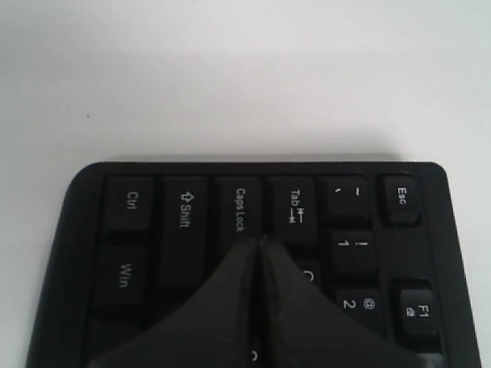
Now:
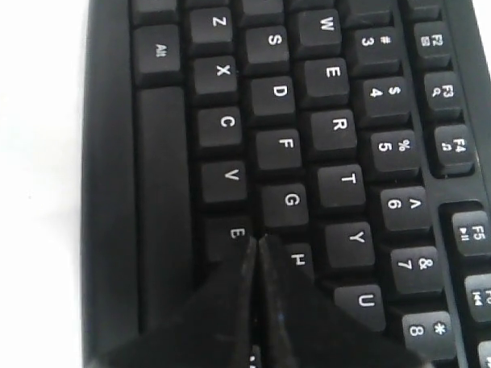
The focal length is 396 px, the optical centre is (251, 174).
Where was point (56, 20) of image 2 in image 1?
[10, 272]
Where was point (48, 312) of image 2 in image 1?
out of view
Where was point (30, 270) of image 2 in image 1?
out of view
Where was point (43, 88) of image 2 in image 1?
out of view
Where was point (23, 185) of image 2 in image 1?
out of view
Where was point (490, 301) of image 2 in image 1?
out of view
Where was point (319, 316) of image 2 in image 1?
on the gripper
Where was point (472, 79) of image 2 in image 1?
out of view
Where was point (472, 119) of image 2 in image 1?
out of view
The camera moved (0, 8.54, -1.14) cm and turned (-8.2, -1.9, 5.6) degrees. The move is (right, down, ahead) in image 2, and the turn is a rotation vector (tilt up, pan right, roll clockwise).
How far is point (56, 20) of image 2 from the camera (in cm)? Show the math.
In image 1: (10, 272)
Lens distortion: small
Without the rotation = (10, 272) rotated by (8.2, 1.9, -5.6) degrees = (41, 233)
Disparity in y = 233 - 20 = 213 px
Pixels from centre = 233 - 174 = 59 px
Depth = (focal length * move down - pixels from centre * move ahead) / disparity = (396 * 8.54 - 59 * (-1.14)) / 213 = (3381.84 - (-67.26)) / 213 = 3449.1 / 213 = 16.2 cm
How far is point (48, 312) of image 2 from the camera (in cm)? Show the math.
In image 1: out of view, so can't triangulate
Estimated depth: about 14.1 cm
